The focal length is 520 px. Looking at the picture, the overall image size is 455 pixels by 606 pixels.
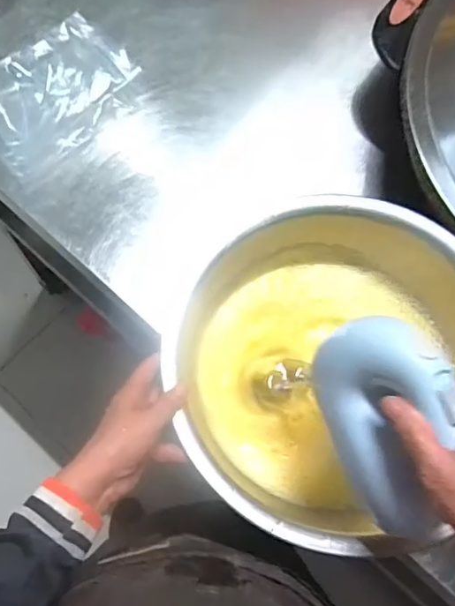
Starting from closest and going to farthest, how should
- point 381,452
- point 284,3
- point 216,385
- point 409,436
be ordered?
point 409,436, point 381,452, point 216,385, point 284,3

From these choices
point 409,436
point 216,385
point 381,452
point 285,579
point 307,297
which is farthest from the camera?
point 307,297

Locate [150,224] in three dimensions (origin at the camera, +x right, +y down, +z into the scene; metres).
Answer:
(-0.098, -0.098, 0.656)

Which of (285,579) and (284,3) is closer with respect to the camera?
(285,579)

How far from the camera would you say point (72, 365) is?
4.564ft

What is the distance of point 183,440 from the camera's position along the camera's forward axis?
46.4cm

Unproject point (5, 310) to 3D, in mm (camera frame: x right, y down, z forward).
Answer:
(-598, 23, 1350)

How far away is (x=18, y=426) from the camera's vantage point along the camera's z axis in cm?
134.3

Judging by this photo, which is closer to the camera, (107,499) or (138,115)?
(107,499)

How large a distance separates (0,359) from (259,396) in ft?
3.362

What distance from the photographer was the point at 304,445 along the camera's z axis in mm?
542

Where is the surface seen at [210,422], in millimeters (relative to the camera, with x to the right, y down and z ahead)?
(-18, 125, 528)

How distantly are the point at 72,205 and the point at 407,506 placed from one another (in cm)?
50.7

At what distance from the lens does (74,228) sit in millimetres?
643

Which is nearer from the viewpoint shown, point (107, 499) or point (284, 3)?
point (107, 499)

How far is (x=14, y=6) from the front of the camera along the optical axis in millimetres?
754

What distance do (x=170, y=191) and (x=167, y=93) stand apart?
0.502 ft

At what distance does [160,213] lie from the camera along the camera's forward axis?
66.2 centimetres

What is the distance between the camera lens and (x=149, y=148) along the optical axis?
0.687 metres

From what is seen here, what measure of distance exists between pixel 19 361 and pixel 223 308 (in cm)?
97.4

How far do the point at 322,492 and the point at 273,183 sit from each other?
38.6 centimetres

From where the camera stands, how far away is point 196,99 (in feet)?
2.385

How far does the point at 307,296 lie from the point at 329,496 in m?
0.221
